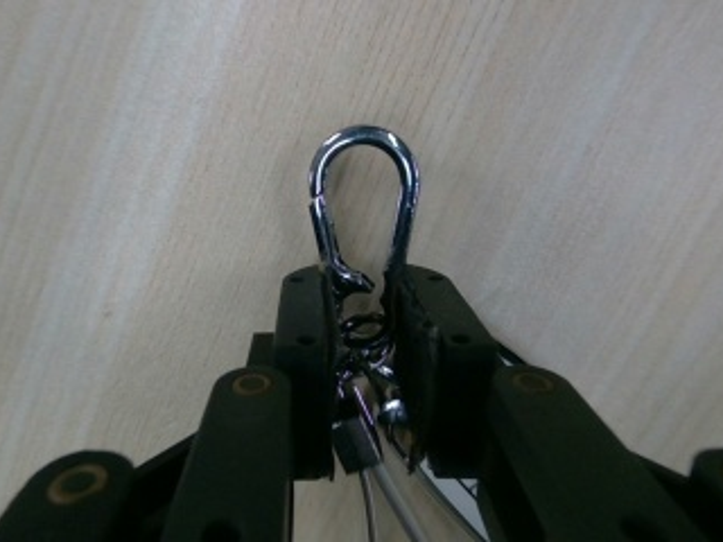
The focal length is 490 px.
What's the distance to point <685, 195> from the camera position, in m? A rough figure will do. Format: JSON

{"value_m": 0.12}

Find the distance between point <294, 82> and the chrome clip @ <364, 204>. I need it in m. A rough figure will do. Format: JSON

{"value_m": 0.03}

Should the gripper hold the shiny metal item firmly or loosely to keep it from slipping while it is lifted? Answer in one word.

Firmly

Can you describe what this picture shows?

A black two-fingered gripper holds a shiny metal clip with rings and cords attached, above a pale wood-grain surface.

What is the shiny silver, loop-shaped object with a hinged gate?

A carabiner-style clip

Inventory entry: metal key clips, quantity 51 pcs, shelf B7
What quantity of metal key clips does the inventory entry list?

51 pcs

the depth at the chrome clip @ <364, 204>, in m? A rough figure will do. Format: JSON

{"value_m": 0.11}

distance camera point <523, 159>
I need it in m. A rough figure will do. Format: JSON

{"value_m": 0.11}

